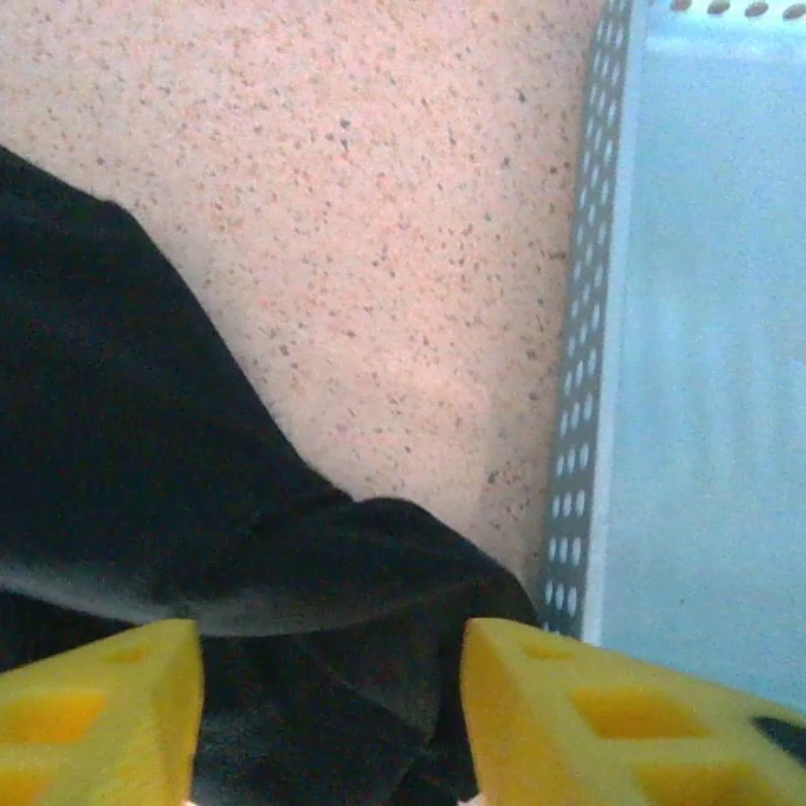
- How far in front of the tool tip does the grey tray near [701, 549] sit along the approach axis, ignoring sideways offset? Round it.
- 5 inches
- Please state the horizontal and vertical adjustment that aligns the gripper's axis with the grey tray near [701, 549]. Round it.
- right by 6 inches and down by 3 inches
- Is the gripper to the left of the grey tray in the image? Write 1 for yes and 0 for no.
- 1
